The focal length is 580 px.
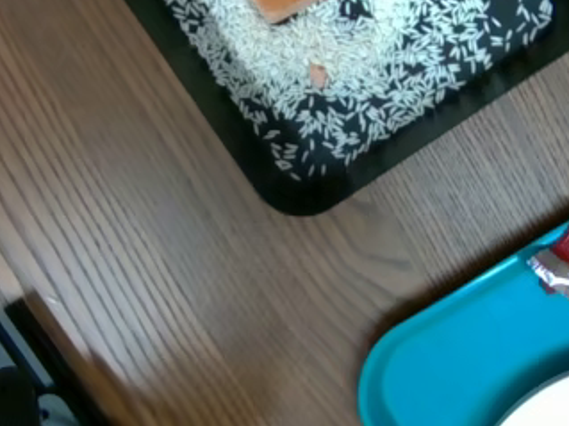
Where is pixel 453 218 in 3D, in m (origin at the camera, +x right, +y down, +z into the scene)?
(0.093, 0.003, 0.315)

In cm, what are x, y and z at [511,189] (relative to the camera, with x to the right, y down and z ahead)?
(12.3, -1.3, 30.9)

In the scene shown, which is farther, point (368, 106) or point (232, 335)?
point (232, 335)

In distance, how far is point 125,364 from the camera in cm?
34.9

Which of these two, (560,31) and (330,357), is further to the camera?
(330,357)

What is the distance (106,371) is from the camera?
0.351 meters

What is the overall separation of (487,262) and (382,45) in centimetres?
13.2

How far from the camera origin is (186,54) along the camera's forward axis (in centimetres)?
31.1

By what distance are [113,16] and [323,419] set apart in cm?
25.7

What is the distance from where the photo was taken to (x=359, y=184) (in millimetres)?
297

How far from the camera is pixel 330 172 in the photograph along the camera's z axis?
31.4 cm

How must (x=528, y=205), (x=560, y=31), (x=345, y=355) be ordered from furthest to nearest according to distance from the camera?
(x=345, y=355) > (x=528, y=205) > (x=560, y=31)

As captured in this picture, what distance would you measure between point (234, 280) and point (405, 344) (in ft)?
0.339

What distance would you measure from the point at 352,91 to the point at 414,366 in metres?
0.158

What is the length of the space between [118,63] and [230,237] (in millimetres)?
113

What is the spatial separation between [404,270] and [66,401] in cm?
20.0

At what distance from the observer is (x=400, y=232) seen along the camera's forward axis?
319 mm

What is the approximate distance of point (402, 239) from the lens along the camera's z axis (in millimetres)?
320

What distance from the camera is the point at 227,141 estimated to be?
312mm

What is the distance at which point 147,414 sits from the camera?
1.159ft

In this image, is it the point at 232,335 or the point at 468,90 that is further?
the point at 232,335

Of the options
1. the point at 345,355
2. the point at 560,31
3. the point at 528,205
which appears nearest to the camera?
the point at 560,31

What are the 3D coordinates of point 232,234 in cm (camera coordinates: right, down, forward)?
(-2.9, 1.2, 32.8)
